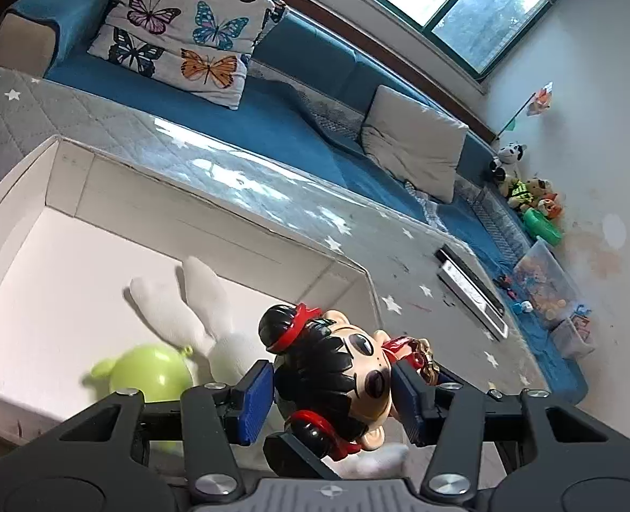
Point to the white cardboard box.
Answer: x=196, y=216
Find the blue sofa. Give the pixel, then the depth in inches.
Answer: x=308, y=73, 67 in
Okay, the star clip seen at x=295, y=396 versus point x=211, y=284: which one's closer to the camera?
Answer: no star clip visible
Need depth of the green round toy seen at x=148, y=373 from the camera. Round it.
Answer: ~8 in
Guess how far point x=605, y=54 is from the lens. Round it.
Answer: ~74 in
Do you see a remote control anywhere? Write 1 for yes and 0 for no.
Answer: 1
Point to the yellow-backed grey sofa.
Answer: not found
